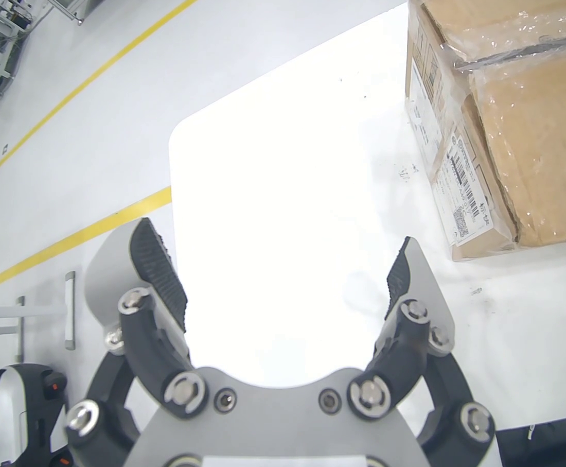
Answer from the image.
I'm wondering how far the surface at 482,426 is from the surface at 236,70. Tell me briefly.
1623 mm or so.

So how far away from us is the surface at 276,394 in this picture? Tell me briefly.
62 mm.

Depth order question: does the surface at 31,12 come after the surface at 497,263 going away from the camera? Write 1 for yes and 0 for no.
1

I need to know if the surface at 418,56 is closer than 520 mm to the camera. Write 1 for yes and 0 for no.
1

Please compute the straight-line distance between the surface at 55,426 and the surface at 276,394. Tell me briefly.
Around 1987 mm, point to point.

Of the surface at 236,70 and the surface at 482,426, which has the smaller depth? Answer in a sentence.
Pretty sure it's the surface at 482,426.

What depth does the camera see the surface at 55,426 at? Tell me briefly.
1224 mm.

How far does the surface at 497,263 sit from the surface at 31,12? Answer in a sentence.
I get 6055 mm.

